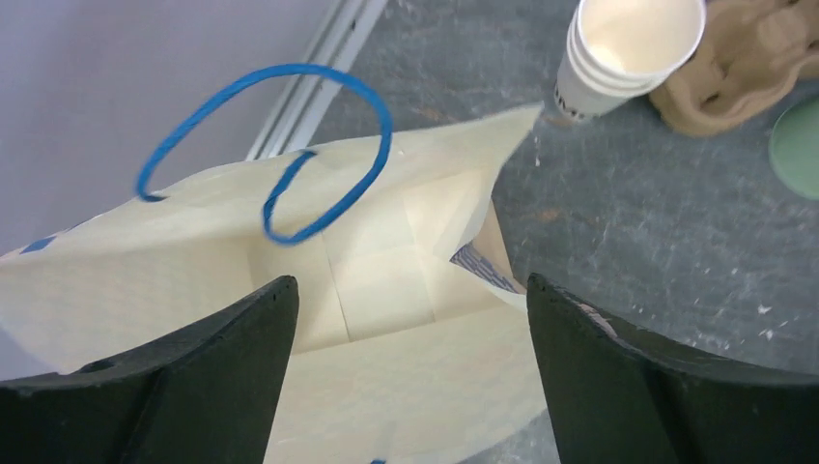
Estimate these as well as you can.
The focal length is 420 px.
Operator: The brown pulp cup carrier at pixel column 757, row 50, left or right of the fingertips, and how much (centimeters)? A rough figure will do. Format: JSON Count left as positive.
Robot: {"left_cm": -31}
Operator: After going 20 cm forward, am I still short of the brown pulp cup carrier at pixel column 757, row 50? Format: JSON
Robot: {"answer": true}
